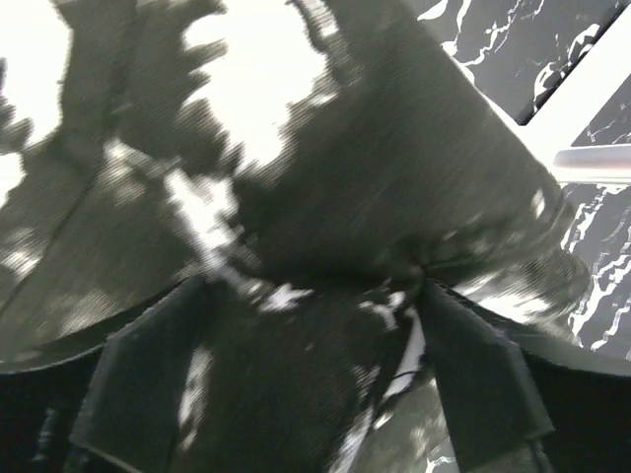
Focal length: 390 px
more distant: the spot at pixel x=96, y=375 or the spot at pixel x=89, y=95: The spot at pixel x=89, y=95
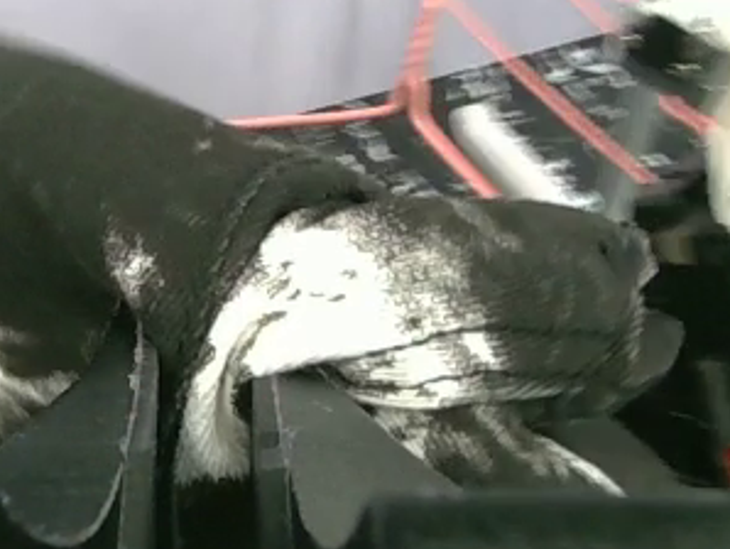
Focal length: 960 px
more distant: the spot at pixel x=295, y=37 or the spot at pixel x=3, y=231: The spot at pixel x=295, y=37
